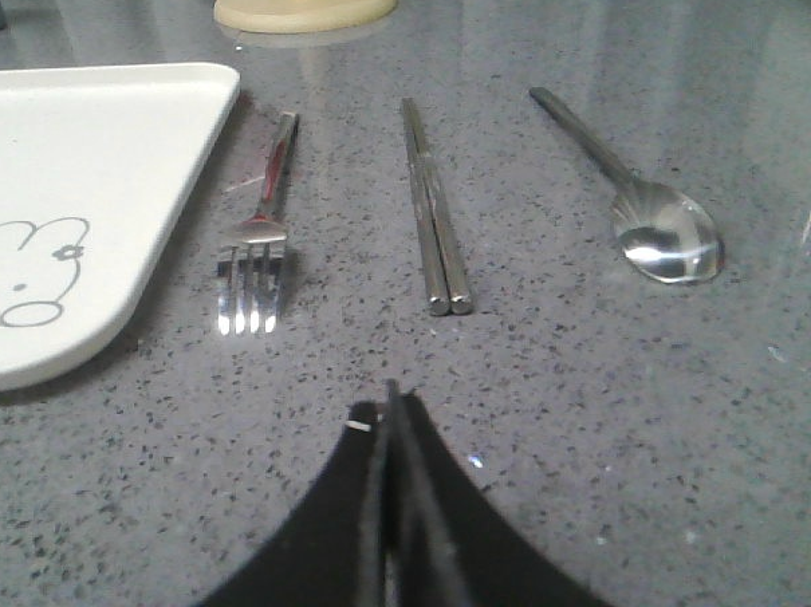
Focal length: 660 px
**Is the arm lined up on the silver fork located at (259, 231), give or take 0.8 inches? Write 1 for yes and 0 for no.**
0

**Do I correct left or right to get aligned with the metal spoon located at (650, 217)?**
right

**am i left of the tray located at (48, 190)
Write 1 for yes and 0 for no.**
0

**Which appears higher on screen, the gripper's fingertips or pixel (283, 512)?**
the gripper's fingertips

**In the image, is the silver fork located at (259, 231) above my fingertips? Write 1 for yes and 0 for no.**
1

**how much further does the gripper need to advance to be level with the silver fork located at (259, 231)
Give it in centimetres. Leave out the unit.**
13

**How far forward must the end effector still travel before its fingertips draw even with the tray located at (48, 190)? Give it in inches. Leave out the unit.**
8

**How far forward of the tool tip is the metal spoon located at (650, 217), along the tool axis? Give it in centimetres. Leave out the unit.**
15

